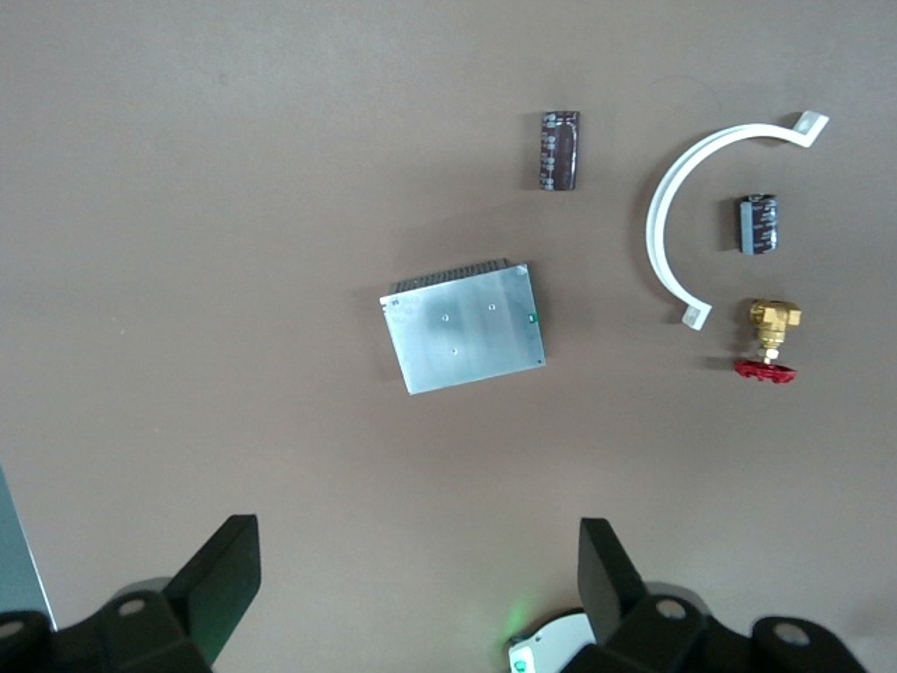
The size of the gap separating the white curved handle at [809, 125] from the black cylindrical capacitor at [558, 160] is 7.1cm.
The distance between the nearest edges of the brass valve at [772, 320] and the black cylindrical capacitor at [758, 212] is 5.5cm.
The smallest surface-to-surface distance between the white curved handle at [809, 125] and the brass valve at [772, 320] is 4.9cm.
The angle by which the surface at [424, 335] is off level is 0 deg.
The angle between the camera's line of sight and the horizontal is 68 deg.
